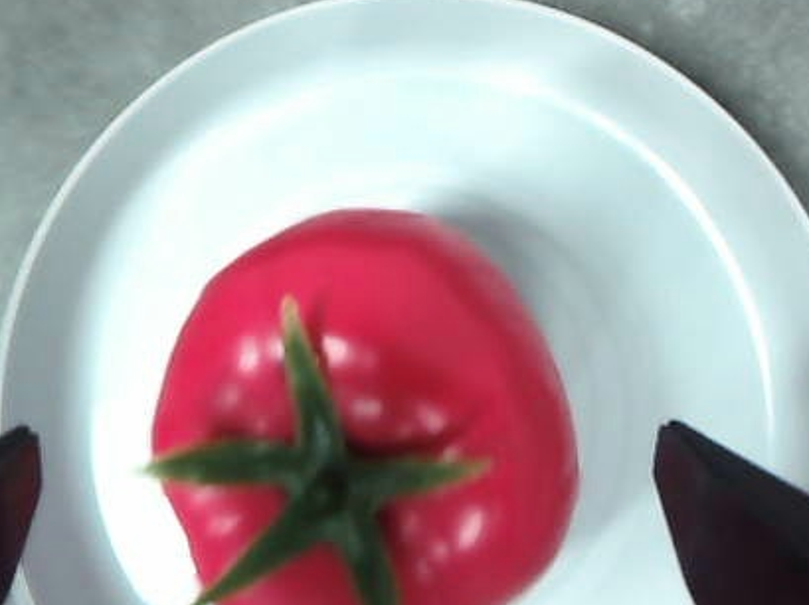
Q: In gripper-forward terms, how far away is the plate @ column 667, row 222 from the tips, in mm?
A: Roughly 78 millimetres
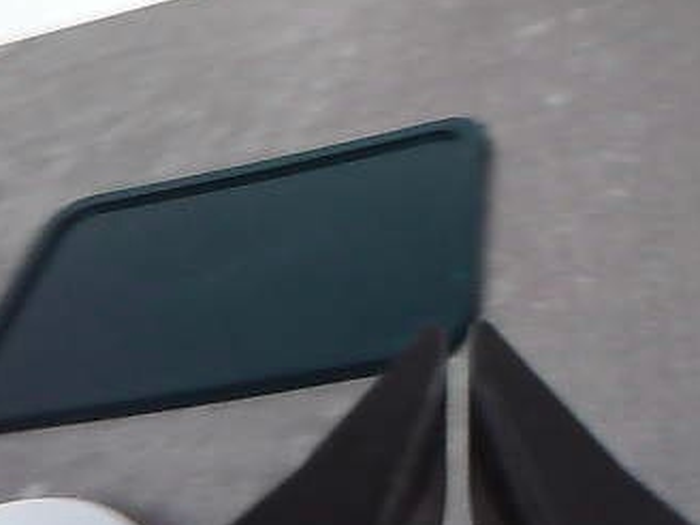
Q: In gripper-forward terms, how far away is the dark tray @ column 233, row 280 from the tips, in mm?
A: Roughly 307 millimetres
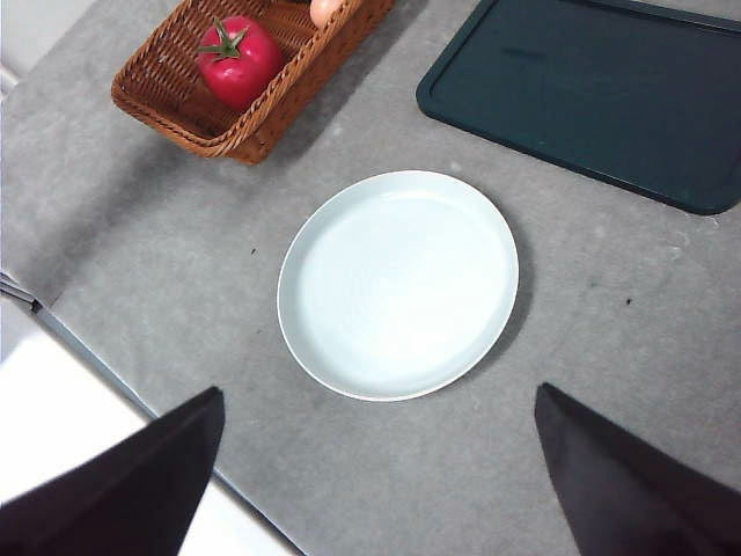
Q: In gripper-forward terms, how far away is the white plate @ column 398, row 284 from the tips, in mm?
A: Roughly 267 millimetres
